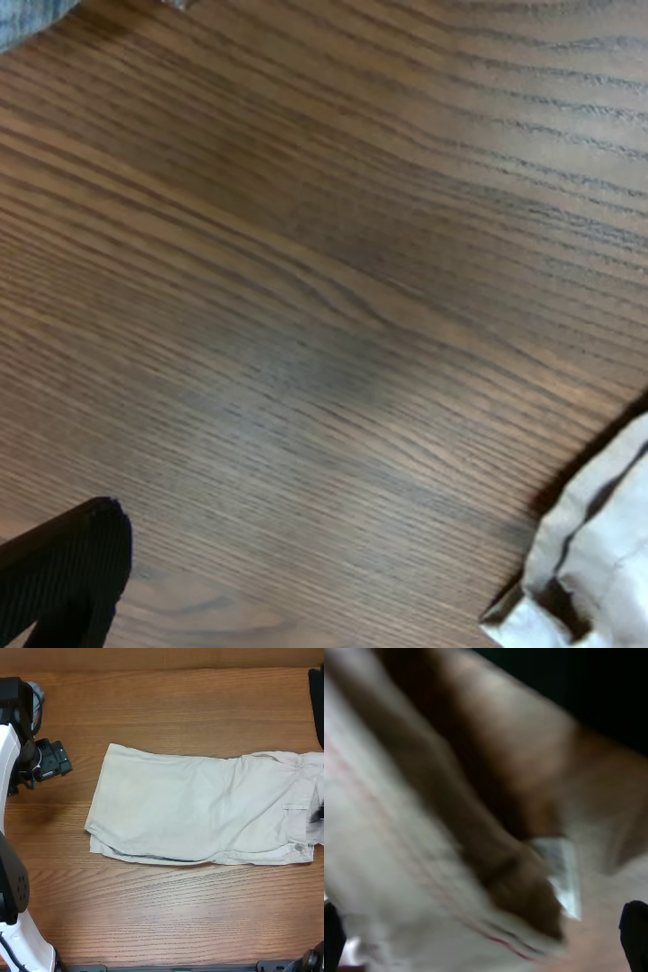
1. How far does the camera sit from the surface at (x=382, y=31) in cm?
17.8
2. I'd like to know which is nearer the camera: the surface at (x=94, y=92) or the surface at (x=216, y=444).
surface at (x=94, y=92)
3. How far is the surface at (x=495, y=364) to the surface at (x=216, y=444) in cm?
11.3
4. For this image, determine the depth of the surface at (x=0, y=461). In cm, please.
26.0
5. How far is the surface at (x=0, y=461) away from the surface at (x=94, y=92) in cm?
15.4
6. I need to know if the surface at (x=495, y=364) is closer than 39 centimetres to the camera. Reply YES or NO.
YES
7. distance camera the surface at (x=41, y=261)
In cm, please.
22.5
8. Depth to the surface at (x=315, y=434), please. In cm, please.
23.1
